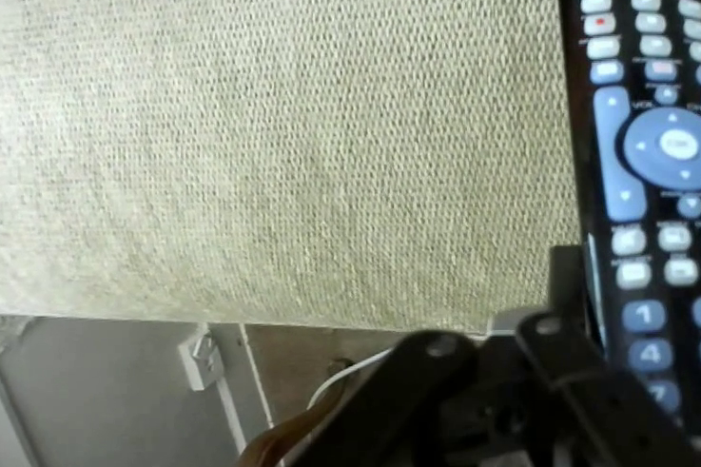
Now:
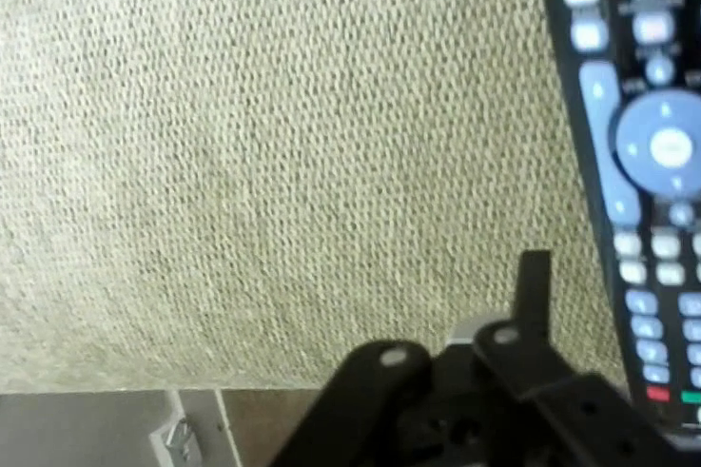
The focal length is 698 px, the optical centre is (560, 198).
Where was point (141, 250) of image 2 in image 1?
[255, 226]
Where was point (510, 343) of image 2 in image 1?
[550, 335]
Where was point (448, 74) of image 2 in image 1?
[501, 120]
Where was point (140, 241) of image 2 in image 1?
[255, 219]
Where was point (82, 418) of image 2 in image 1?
[120, 329]
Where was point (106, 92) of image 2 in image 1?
[235, 109]
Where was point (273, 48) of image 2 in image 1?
[369, 89]
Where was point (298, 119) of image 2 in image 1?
[386, 142]
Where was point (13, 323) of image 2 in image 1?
[143, 271]
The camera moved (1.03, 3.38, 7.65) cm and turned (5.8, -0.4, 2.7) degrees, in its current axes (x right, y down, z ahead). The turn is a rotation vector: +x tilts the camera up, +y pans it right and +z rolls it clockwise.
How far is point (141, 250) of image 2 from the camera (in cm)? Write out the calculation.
In image 1: (255, 226)
Lens distortion: small
Corrected for the turn = (255, 226) rotated by (-5.8, 0.4, -2.7) degrees = (261, 311)
Parallax in x = 261 - 141 = 120 px
Pixels from centre = 261 - 560 = -299 px
Depth = (focal length × move right - pixels from centre × move ahead) / parallax = (698 × 1.03 - (-299) × 7.65) / 120 = (718.94 - (-2287.35)) / 120 = 3006.29 / 120 = 25.1 cm
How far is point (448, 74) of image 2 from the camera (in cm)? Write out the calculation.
In image 1: (501, 120)
Lens distortion: small
Corrected for the turn = (501, 120) rotated by (-5.8, 0.4, -2.7) degrees = (504, 194)
Parallax in y = 194 - 74 = 120 px
Pixels from centre = 194 - 198 = -4 px
Depth = (focal length × move down - pixels from centre × move ahead) / parallax = (698 × 3.38 - (-4) × 7.65) / 120 = (2359.24 - (-30.6)) / 120 = 2389.84 / 120 = 19.9 cm
